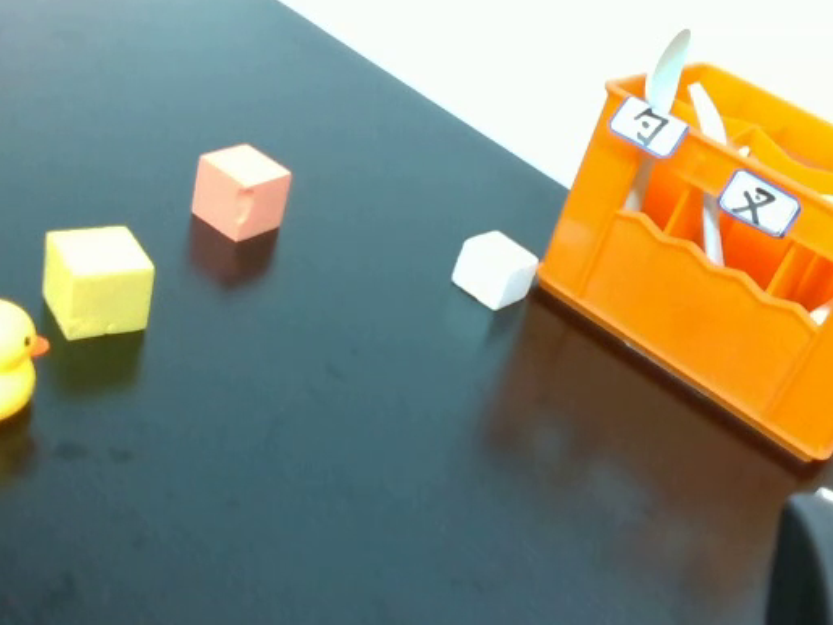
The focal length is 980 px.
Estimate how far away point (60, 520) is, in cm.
35.9
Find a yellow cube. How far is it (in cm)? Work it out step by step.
Location: (99, 274)
Edges: (45, 287), (153, 277)
Apparent span = √((153 - 45)² + (287 - 277)²) = 108 px
Physical span ≈ 4.8 cm
Depth = focal length × physical span / apparent span = 980 × 4.8 / 108 = 43.6 cm
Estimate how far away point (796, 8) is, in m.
0.633
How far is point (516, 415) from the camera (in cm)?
49.6
